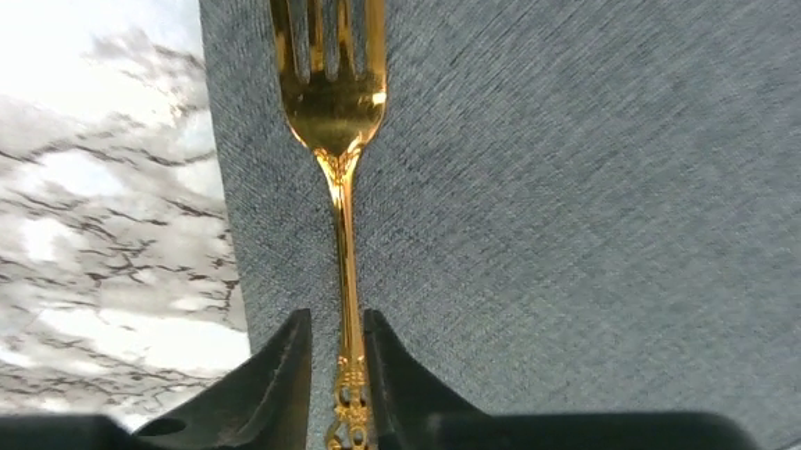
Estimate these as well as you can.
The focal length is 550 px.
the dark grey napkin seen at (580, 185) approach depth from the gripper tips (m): 0.04
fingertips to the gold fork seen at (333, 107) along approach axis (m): 0.04
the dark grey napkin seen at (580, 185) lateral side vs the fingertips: right
